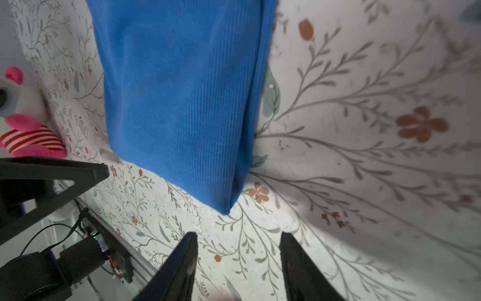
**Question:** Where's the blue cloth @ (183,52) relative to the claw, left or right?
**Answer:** left

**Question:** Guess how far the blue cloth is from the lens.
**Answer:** 10.4 cm

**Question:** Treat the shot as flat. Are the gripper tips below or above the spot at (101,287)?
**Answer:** above

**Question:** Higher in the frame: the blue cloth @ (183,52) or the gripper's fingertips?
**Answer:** the blue cloth @ (183,52)

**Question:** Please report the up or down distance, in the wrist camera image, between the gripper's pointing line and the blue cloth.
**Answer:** up 8.9 cm

